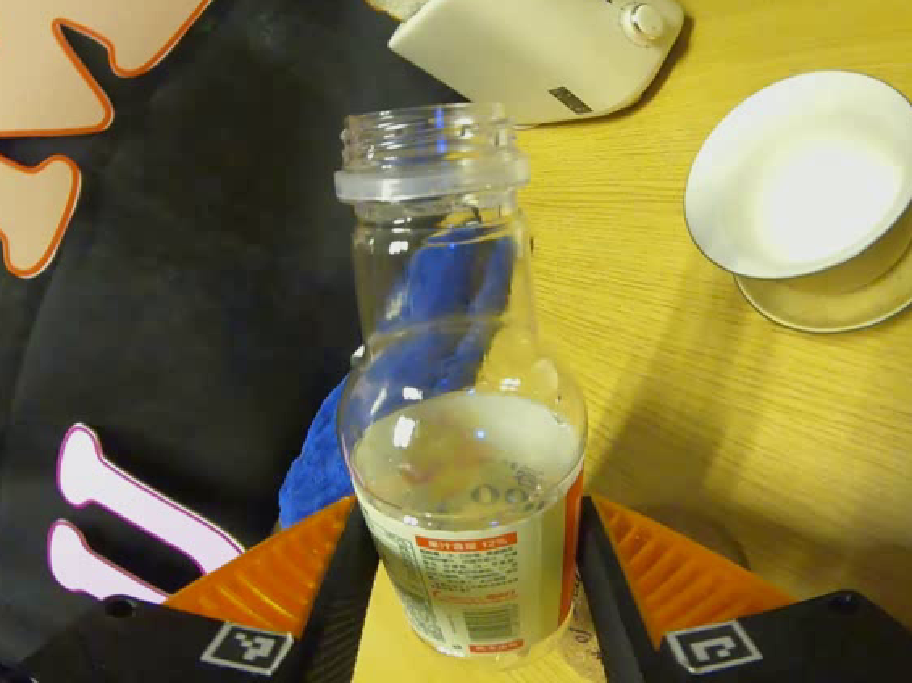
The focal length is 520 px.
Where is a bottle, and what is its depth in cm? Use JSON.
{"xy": [460, 414], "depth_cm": 9.4}
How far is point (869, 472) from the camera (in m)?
0.118
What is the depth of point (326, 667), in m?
0.065
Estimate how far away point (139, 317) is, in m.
0.405
